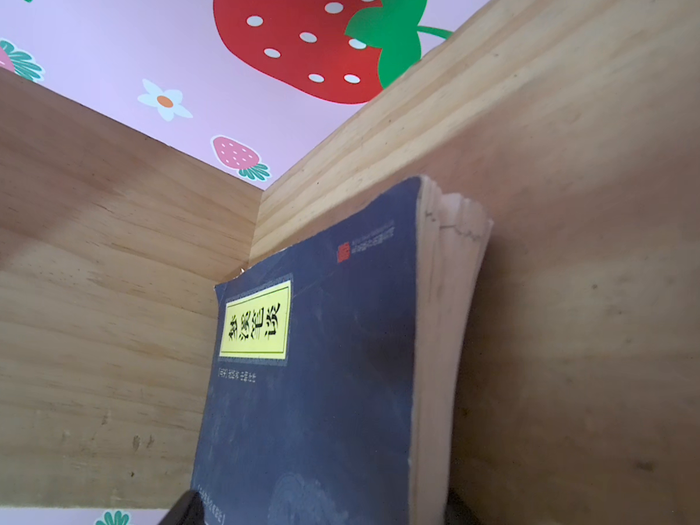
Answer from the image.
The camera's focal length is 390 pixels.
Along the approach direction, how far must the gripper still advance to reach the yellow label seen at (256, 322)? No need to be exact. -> 10 cm
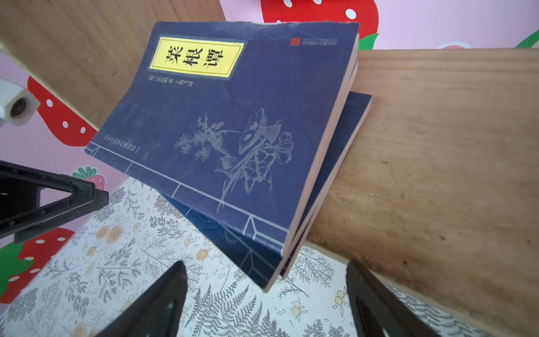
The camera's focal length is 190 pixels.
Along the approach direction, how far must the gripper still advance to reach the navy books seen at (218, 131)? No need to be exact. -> 5 cm
